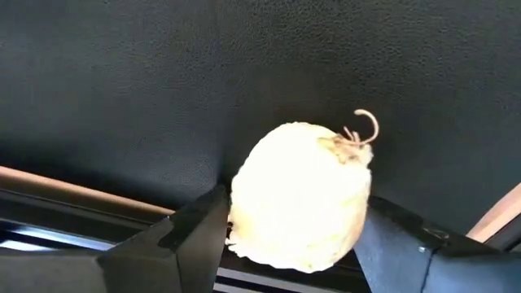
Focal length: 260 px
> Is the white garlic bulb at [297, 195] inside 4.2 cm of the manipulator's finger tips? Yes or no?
yes
